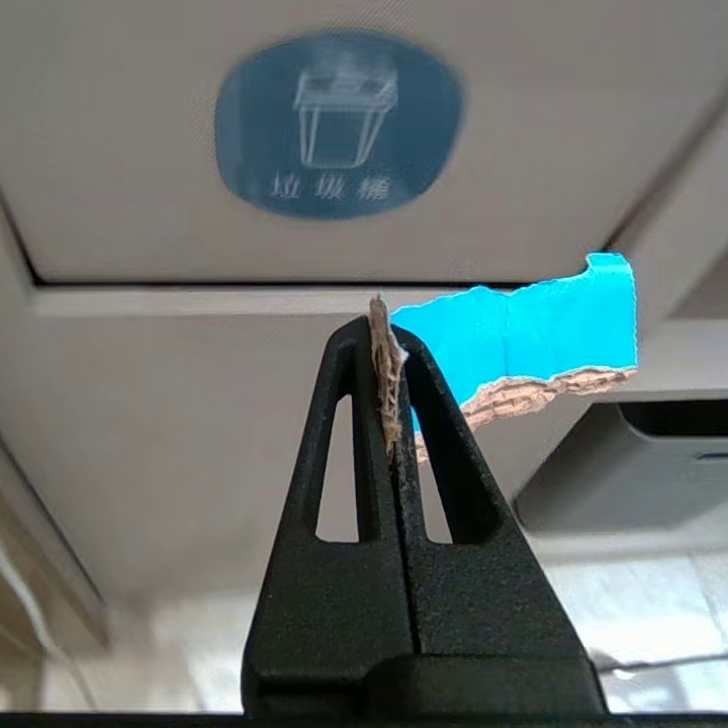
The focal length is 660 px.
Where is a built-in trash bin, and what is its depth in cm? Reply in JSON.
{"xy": [652, 458], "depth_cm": 60.7}
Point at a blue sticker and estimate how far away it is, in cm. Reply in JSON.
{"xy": [338, 114], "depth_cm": 25.0}
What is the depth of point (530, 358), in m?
0.138
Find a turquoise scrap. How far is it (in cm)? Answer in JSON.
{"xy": [553, 327], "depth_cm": 13.9}
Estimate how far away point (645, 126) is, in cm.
26.3
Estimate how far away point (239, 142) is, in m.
0.259
